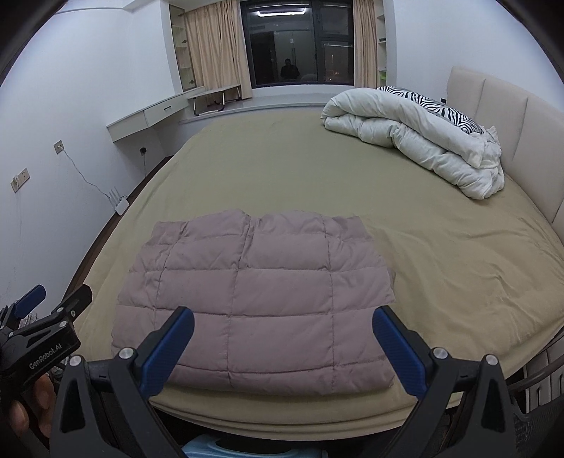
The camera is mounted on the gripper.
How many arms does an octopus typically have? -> An octopus typically has eight arms.
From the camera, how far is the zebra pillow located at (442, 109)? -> Estimated at 58.6 centimeters.
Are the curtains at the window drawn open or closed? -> Drawn open
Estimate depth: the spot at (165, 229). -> Estimated at 39.5 centimeters.
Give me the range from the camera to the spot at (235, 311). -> Depth: 27.2 centimeters.
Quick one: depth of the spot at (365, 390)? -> The spot at (365, 390) sits about 22.3 centimeters away.
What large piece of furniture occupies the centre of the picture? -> A bed
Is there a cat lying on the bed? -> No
